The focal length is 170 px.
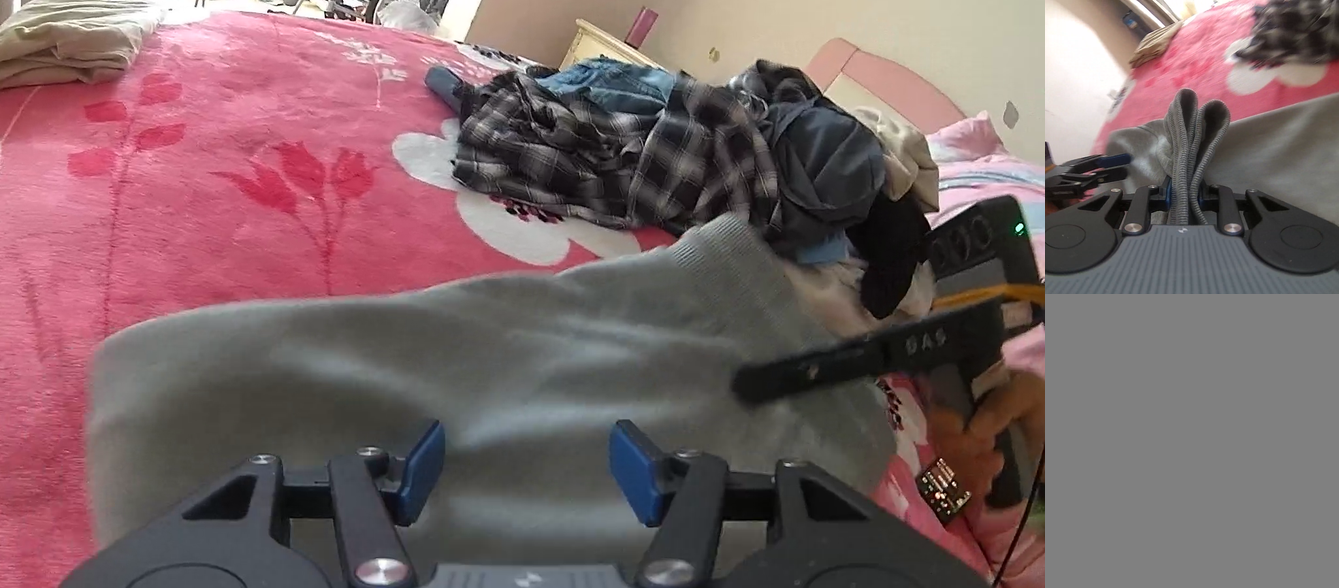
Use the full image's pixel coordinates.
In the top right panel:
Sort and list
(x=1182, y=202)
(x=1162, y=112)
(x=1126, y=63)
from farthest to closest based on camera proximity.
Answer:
1. (x=1126, y=63)
2. (x=1162, y=112)
3. (x=1182, y=202)

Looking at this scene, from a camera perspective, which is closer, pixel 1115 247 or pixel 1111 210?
pixel 1115 247

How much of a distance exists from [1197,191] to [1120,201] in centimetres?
5.1

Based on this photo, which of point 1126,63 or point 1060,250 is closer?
point 1060,250

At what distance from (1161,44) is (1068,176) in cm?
59.4

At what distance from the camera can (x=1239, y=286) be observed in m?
0.033

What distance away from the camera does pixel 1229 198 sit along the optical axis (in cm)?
8.6

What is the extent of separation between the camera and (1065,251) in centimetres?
3.6

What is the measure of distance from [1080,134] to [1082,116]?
13.9 centimetres

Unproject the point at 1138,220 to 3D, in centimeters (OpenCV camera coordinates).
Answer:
(-2.2, 3.1, 6.3)

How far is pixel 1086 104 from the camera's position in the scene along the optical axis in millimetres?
1055

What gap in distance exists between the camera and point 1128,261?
0.040 meters

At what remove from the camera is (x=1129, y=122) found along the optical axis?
0.445m

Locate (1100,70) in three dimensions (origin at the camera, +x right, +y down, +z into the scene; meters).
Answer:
(-0.726, -0.616, 1.101)

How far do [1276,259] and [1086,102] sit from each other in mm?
1355

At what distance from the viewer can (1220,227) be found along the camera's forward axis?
0.062 m

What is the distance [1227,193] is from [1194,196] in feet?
0.081

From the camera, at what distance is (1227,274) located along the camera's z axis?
0.037m

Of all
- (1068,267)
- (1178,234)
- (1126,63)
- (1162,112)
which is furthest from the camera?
(1126,63)

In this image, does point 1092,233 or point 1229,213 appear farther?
point 1229,213

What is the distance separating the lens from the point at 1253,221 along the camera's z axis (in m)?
0.072

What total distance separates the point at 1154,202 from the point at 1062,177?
0.174 m

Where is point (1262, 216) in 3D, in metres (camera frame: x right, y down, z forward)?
(0.031, 0.030, 0.064)
